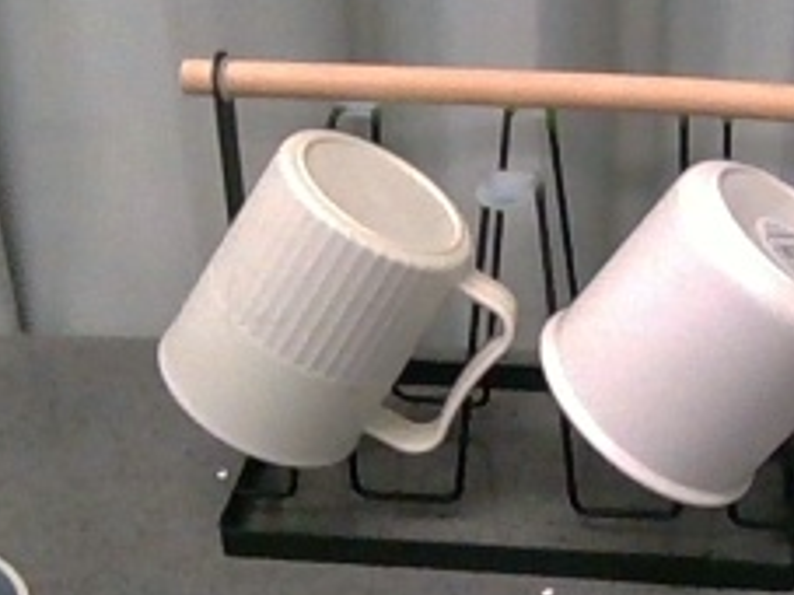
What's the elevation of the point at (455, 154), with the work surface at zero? It's 13.8 cm up.
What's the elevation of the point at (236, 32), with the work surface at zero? Its height is 16.0 cm.
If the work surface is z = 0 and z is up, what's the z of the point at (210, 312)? It's 11.4 cm up.
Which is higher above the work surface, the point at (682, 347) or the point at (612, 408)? The point at (682, 347) is higher.
